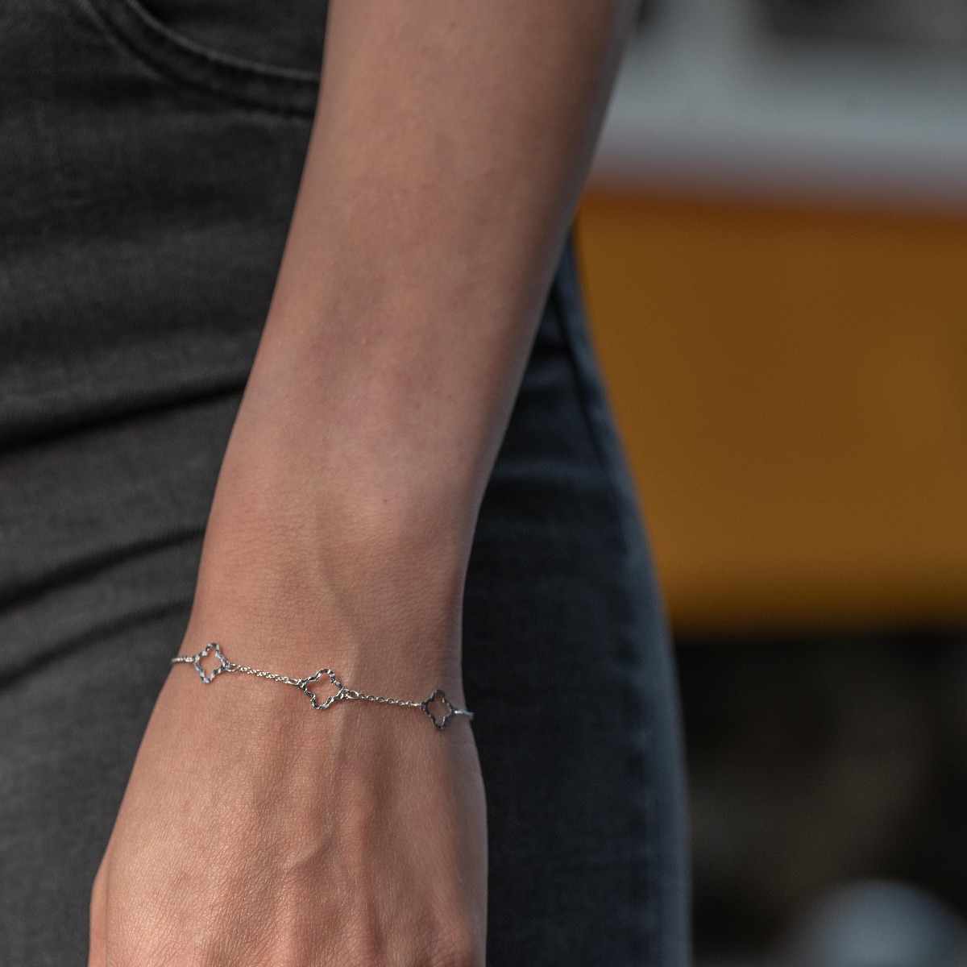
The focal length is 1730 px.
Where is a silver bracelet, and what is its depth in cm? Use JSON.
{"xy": [328, 678], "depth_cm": 32.5}
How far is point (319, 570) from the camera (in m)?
0.331
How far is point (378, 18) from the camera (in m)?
0.341
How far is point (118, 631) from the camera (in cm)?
36.8
